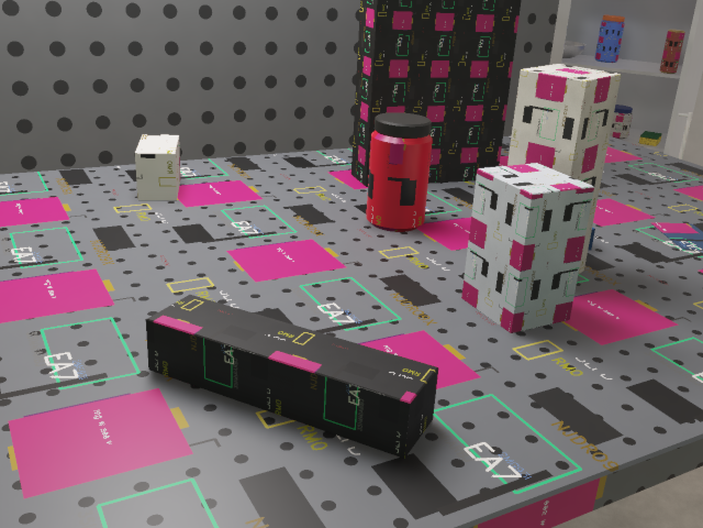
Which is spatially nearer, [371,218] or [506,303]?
[506,303]

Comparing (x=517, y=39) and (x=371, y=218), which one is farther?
(x=517, y=39)

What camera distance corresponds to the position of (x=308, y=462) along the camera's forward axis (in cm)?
45.8

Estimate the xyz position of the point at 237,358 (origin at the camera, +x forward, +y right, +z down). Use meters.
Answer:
(0.501, -0.075, 0.062)

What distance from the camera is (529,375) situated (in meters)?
0.564

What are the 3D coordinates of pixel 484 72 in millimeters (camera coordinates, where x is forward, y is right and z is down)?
(970, 173, -248)

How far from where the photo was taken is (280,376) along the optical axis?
489 mm

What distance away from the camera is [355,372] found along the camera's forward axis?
18.77 inches

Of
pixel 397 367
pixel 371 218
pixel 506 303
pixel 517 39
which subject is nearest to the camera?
pixel 397 367

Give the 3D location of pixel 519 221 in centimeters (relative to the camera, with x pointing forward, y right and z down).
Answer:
(59.4, 13.3, -3.4)

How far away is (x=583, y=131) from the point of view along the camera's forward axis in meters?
0.654

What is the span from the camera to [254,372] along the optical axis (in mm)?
498

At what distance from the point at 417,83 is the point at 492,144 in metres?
0.146

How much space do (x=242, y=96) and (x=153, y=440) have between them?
821 millimetres

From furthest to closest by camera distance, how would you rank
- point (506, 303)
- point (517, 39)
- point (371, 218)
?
point (517, 39) > point (371, 218) > point (506, 303)

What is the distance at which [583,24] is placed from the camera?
268.4cm

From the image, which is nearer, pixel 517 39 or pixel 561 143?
pixel 561 143

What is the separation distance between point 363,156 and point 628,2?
2046 millimetres

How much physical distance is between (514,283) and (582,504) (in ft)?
0.653

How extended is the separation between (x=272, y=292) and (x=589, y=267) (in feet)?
1.075

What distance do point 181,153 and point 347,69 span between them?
1.019 ft

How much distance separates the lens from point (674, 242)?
2.775ft

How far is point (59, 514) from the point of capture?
0.410m
